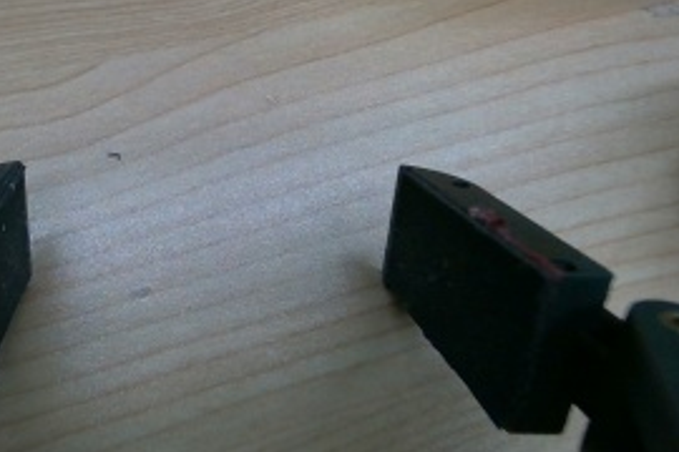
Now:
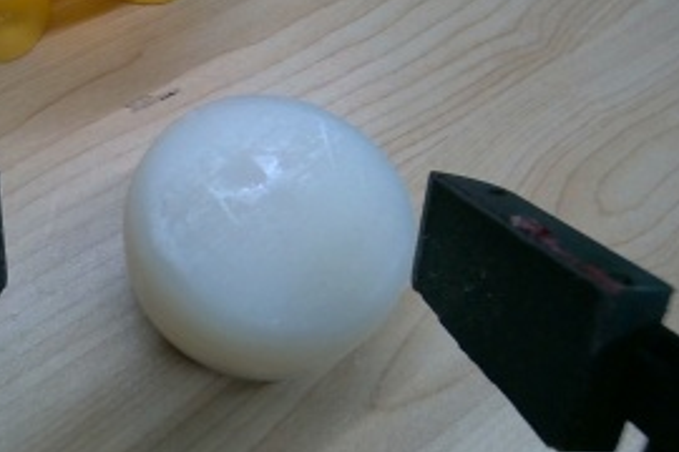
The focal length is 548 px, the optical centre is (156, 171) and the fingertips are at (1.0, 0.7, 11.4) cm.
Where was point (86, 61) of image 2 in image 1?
out of view
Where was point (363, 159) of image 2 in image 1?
out of view
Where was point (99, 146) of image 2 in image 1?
[614, 46]
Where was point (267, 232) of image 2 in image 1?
out of view
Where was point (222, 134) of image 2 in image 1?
out of view
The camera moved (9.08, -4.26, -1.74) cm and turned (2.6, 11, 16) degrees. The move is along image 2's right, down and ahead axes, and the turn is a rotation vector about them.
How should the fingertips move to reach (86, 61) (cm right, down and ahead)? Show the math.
In image 1: out of view, so can't triangulate
Estimated depth ≈ 18.9 cm
Right of the camera = (x − centre x) × depth ÷ focal length = (86 − 156) × 18.9 ÷ 548 = -2.4 cm
Down from the camera = (y − centre y) × depth ÷ focal length = (61 − 171) × 18.9 ÷ 548 = -3.8 cm
Offset = (right, down, depth) − fingertips = (-2.4, -3.8, 18.9) − (1.0, 0.7, 11.4) = (-3.4, -4.5, 7.5) cm
Would the fingertips close on that exact spot? no
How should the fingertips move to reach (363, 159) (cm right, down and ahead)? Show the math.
In image 1: out of view, so can't triangulate
Estimated depth ≈ 12.2 cm
Right of the camera = (x − centre x) × depth ÷ focal length = (363 − 156) × 12.2 ÷ 548 = 4.6 cm
Down from the camera = (y − centre y) × depth ÷ focal length = (159 − 171) × 12.2 ÷ 548 = -0.3 cm
Offset = (right, down, depth) − fingertips = (4.6, -0.3, 12.2) − (1.0, 0.7, 11.4) = (3.6, -1.0, 0.8) cm
Would the fingertips close on that exact spot? maybe
